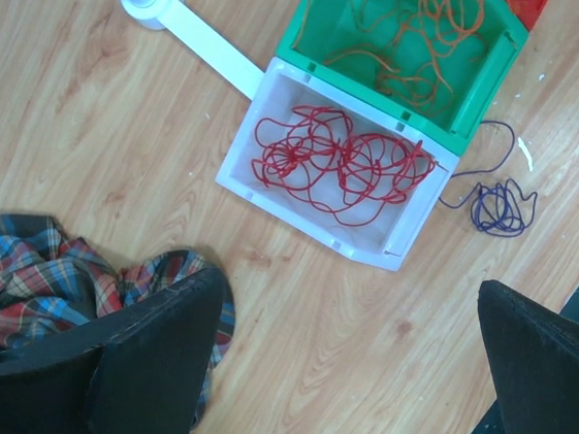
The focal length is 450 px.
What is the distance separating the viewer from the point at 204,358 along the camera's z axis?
13.9cm

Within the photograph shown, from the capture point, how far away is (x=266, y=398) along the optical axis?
49.4cm

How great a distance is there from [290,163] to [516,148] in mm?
217

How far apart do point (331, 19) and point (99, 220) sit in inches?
13.41

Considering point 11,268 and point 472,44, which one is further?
point 11,268

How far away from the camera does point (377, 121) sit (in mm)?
362

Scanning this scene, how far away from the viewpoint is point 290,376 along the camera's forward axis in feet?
1.59

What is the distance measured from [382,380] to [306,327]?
0.321ft

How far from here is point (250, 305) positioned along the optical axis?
0.49 meters

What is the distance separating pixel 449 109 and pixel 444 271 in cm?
15.8

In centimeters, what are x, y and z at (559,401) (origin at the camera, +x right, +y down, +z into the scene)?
(5.4, 3.7, 8.1)

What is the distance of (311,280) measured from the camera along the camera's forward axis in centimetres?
47.0

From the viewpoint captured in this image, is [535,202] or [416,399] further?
[416,399]

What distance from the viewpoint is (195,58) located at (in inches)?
19.38

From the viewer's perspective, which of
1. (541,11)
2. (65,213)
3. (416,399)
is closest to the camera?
(541,11)

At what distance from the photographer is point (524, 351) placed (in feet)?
0.33

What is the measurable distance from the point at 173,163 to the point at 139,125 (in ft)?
0.19

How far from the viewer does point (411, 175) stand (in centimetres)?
42.4

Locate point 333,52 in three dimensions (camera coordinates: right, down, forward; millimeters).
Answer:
(45, -163, 442)

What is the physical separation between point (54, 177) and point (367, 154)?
0.37 metres

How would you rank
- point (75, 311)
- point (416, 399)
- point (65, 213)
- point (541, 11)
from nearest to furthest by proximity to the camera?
point (541, 11) < point (416, 399) < point (75, 311) < point (65, 213)

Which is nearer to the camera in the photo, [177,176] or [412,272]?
[412,272]

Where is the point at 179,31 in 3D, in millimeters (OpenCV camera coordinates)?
(-110, -188, 472)
